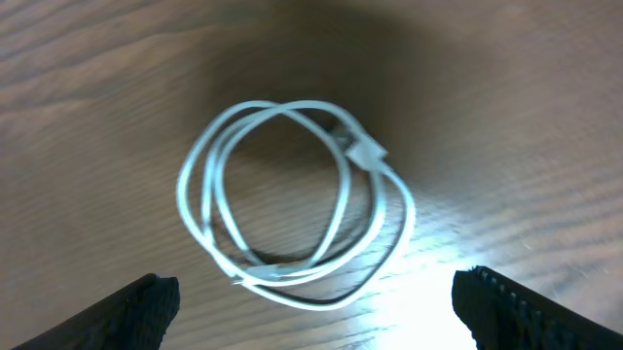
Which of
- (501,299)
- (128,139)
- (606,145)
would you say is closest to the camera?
(501,299)

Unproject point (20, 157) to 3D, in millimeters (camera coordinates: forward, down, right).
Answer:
(184, -10, -173)

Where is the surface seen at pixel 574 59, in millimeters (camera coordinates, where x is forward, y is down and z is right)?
(143, -53, 119)

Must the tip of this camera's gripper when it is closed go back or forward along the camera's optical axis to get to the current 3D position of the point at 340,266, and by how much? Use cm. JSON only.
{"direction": "forward", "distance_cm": 7.3}

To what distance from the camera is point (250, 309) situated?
0.18 meters

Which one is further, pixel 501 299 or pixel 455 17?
pixel 455 17

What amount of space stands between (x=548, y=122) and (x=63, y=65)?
0.25 m

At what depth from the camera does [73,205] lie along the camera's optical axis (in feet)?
0.60

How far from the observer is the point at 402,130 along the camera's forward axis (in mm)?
156

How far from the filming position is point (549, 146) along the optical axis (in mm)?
148

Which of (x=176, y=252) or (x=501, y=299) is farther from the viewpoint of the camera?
(x=176, y=252)

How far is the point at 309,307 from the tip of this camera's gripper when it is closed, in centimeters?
8.5

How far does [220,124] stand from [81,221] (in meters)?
0.10

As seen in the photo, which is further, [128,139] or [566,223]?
[128,139]

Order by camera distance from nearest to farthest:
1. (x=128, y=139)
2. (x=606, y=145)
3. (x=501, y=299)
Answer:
1. (x=501, y=299)
2. (x=606, y=145)
3. (x=128, y=139)

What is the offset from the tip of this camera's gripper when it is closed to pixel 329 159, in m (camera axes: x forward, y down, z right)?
(0.067, -0.042, 0.009)

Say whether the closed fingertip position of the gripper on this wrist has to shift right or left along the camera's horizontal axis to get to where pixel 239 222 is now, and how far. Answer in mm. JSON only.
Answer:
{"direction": "left", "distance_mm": 40}

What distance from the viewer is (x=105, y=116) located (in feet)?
0.57

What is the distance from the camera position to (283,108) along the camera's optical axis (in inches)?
6.31

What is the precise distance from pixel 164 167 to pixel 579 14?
216 mm

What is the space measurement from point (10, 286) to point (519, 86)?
310 mm

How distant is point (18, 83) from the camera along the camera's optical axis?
178 mm

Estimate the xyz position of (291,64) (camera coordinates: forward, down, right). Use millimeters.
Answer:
(159, -56, -12)

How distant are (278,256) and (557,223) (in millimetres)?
140

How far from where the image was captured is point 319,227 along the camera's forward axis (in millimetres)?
167

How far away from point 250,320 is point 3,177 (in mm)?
170

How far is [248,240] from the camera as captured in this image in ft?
0.56
